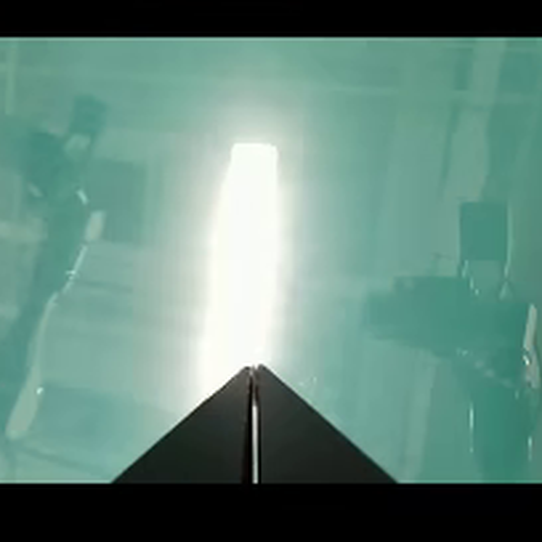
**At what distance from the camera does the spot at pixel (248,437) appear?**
12.5cm

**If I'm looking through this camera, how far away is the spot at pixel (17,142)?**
34.5cm

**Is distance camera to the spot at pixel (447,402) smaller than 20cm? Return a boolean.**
false

